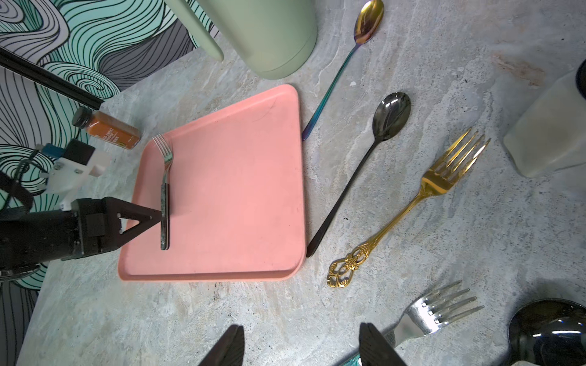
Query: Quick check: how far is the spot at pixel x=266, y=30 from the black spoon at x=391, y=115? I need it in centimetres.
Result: About 17.8cm
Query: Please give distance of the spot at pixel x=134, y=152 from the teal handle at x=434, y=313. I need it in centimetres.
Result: About 56.9cm
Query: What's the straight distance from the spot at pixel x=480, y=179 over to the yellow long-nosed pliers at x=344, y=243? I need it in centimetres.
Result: This photo doesn't show any yellow long-nosed pliers.
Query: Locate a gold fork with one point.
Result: x=412, y=203
